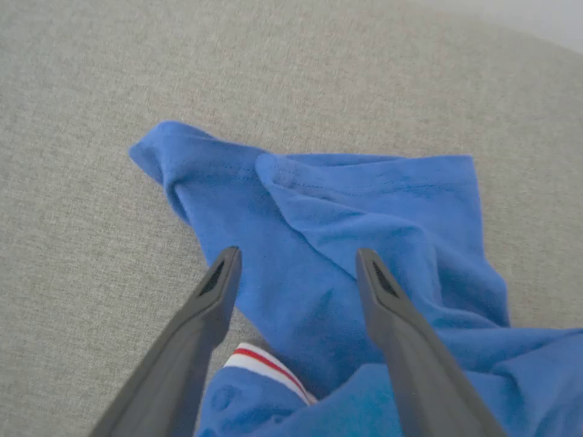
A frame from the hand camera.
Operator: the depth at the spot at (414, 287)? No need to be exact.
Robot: 14 cm
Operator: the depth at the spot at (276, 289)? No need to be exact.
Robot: 15 cm
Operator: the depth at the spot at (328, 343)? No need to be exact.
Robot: 14 cm
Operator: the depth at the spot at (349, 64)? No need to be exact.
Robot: 21 cm
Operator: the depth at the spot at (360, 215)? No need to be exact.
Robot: 15 cm
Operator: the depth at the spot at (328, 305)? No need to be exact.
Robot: 15 cm
